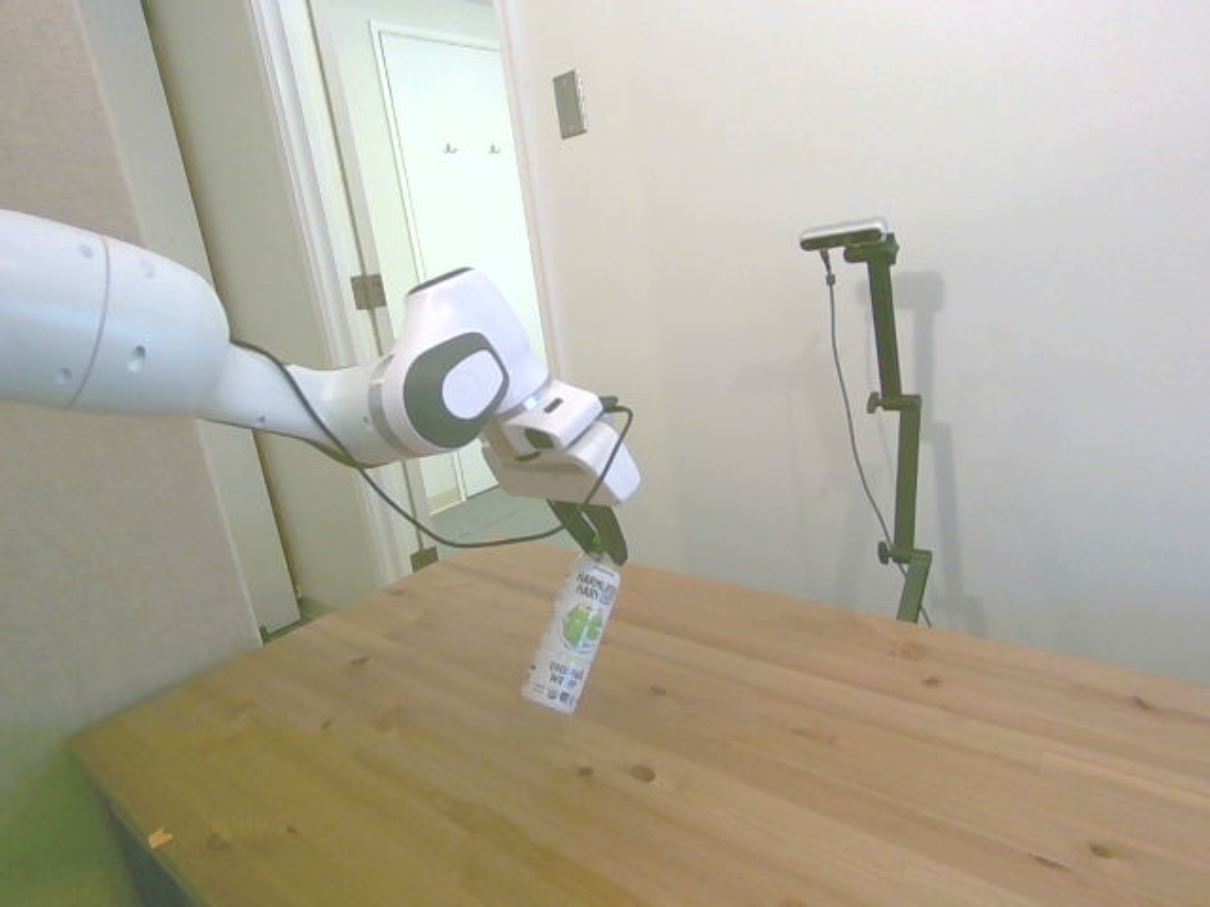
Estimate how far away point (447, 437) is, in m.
0.614
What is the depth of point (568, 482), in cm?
73.4
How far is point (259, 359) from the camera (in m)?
0.612
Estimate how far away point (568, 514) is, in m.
0.794
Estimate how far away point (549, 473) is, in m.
0.747
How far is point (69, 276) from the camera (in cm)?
41.0
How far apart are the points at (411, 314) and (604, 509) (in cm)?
27.3
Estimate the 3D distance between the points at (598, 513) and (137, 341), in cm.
44.1
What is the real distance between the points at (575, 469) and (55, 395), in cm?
40.8
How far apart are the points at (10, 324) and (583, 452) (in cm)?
41.2
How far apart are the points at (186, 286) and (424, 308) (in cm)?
20.7
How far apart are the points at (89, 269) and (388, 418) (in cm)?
23.5
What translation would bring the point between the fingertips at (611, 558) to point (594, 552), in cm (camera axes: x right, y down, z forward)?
-1.9, -0.6, 0.0
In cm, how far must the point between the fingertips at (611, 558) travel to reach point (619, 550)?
2.7
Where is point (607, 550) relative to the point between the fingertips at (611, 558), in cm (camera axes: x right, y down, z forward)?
-0.4, -1.2, -2.9
